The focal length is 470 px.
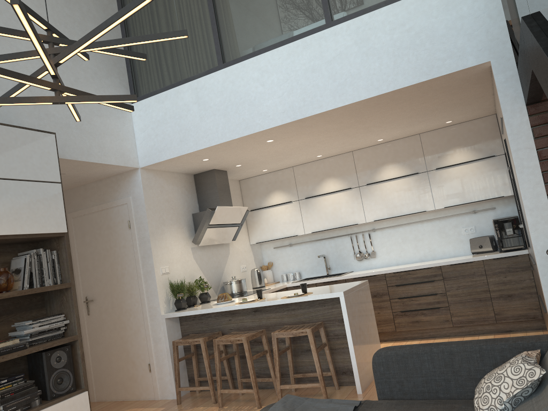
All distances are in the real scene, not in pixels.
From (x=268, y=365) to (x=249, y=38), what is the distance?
10.0 ft

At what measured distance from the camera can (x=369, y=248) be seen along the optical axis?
6.36 metres

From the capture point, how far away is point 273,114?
434cm

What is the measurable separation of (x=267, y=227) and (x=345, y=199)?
3.94 ft

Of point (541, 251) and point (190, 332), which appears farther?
point (190, 332)

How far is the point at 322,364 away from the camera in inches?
170

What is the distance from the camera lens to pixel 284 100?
14.1ft

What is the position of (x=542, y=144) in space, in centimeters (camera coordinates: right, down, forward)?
(191, -43, 339)

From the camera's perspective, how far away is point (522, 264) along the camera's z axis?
16.5 feet

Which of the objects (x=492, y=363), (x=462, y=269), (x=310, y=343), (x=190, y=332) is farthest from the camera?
(x=462, y=269)

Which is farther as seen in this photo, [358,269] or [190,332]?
[358,269]

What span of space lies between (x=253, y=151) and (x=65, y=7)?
229 cm

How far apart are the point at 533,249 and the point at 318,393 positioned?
212 centimetres

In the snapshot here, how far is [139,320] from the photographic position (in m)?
4.99

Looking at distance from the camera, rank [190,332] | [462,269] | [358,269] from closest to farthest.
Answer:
1. [190,332]
2. [462,269]
3. [358,269]

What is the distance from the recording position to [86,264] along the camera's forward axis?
210 inches

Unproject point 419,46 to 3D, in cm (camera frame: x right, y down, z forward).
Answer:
(116, -126, 378)

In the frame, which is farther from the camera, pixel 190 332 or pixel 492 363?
pixel 190 332

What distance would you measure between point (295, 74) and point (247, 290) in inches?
122

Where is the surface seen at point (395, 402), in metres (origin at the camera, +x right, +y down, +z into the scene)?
(0.62, 1.01, 2.42)

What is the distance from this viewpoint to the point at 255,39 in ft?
14.7

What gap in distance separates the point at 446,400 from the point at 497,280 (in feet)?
10.4

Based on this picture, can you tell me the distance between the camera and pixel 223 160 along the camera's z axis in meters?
5.39
